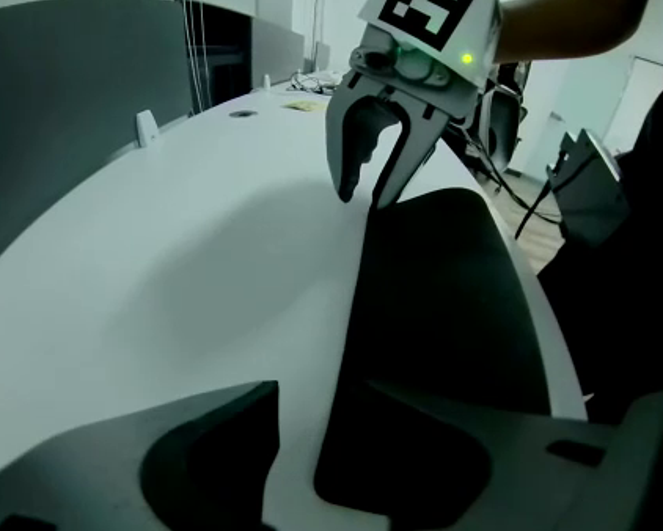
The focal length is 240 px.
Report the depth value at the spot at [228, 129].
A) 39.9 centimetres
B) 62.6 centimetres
A
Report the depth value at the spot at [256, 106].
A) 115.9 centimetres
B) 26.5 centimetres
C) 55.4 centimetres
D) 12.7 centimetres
C
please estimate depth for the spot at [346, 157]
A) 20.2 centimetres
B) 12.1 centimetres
A
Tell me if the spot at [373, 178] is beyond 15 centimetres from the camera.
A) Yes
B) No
A
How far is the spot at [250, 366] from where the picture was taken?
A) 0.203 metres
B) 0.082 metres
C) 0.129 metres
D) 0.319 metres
C
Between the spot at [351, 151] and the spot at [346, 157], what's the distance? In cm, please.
0.8 centimetres
